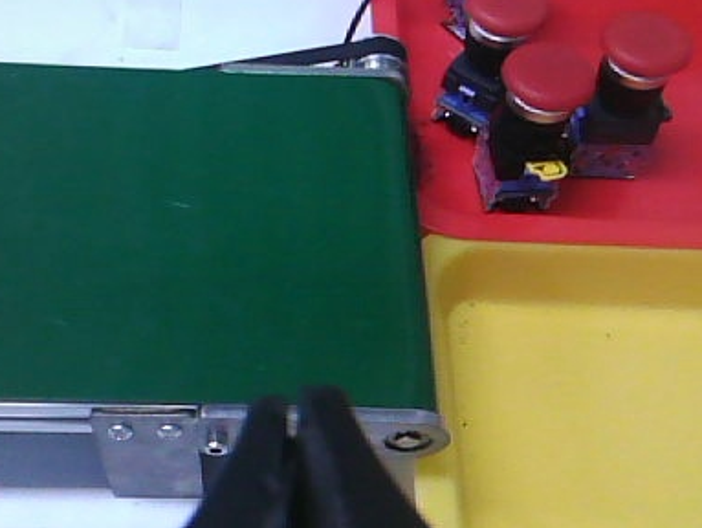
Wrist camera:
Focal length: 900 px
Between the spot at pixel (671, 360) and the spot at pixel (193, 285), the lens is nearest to the spot at pixel (193, 285).
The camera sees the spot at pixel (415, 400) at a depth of 29.2 cm.
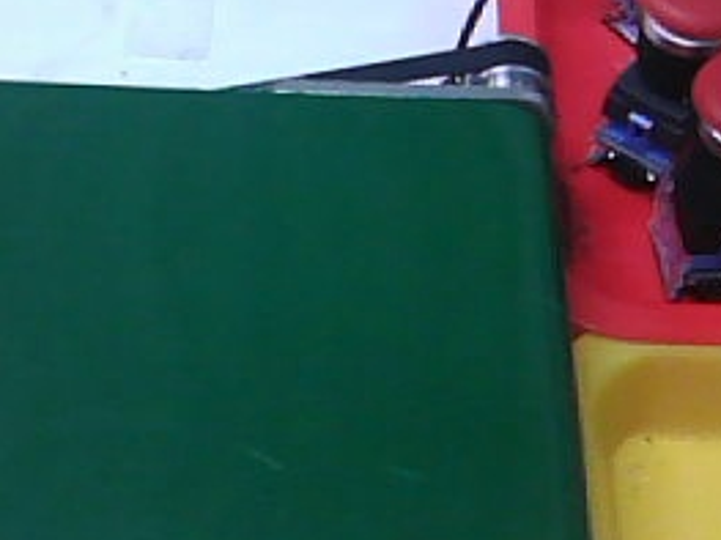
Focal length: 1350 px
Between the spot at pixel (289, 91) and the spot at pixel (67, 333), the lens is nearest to the spot at pixel (67, 333).
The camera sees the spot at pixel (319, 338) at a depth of 32.5 cm.
